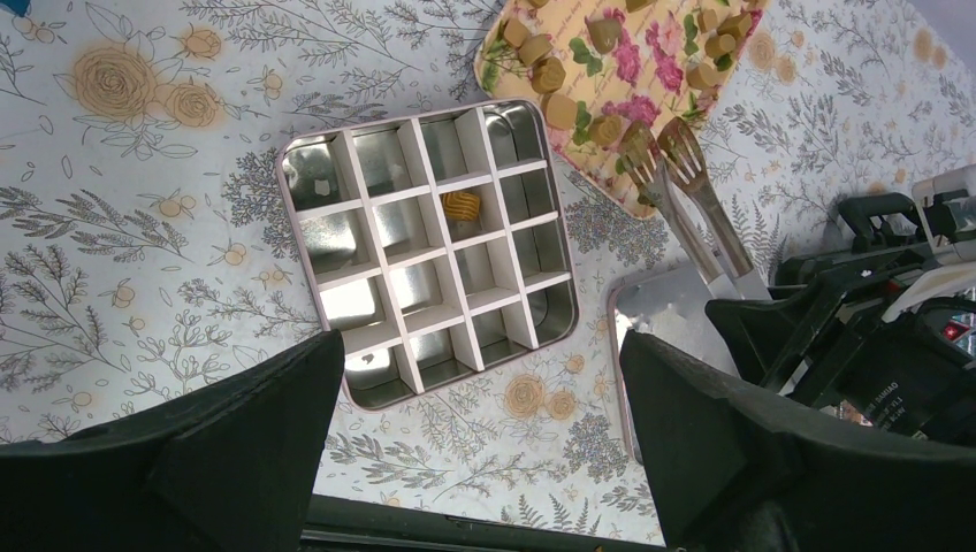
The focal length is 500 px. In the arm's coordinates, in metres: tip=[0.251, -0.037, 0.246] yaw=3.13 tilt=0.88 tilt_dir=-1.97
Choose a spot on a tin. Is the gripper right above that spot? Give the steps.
Tin: at (374, 230)
Where the gripper would land: (355, 283)
Error right in the picture ~ 0.006 m
Error up in the picture ~ 0.038 m
Picture right, in the arm's axes = (cos(yaw), sin(yaw)) = (cos(3.13), sin(3.13)) = (-1.000, 0.012)
Picture up, in the arm's axes = (-sin(yaw), cos(yaw)) = (-0.012, -1.000)
Move = error right * picture right + error up * picture up = 0.006 * (-1.000, 0.012) + 0.038 * (-0.012, -1.000) = (-0.006, -0.038) m
New position = tip + move = (0.251, -0.037) + (-0.006, -0.038) = (0.245, -0.075) m
Distance to move = sqrt((-0.006)**2 + (-0.038)**2) = 0.038 m
Lined up (within 0.02 m)? 0.038 >= 0.02, so no
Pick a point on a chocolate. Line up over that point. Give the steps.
Chocolate: at (551, 76)
Where the gripper would land: (355, 283)
Error right in the picture ~ 0.152 m
Error up in the picture ~ 0.162 m
Picture right, in the arm's axes = (cos(yaw), sin(yaw)) = (cos(3.13), sin(3.13)) = (-1.000, 0.012)
Picture up, in the arm's axes = (-sin(yaw), cos(yaw)) = (-0.012, -1.000)
Move = error right * picture right + error up * picture up = 0.152 * (-1.000, 0.012) + 0.162 * (-0.012, -1.000) = (-0.154, -0.160) m
New position = tip + move = (0.251, -0.037) + (-0.154, -0.160) = (0.097, -0.197) m
Distance to move = sqrt((-0.154)**2 + (-0.160)**2) = 0.222 m
Lined up before moving (within 0.02 m)? 0.222 >= 0.02, so no
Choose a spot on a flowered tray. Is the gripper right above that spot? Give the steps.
Flowered tray: at (626, 58)
Where the gripper would land: (355, 283)
Error right in the picture ~ 0.236 m
Error up in the picture ~ 0.193 m
Picture right, in the arm's axes = (cos(yaw), sin(yaw)) = (cos(3.13), sin(3.13)) = (-1.000, 0.012)
Picture up, in the arm's axes = (-sin(yaw), cos(yaw)) = (-0.012, -1.000)
Move = error right * picture right + error up * picture up = 0.236 * (-1.000, 0.012) + 0.193 * (-0.012, -1.000) = (-0.238, -0.190) m
New position = tip + move = (0.251, -0.037) + (-0.238, -0.190) = (0.013, -0.227) m
Distance to move = sqrt((-0.238)**2 + (-0.190)**2) = 0.305 m
Lined up (within 0.02 m)? 0.305 >= 0.02, so no
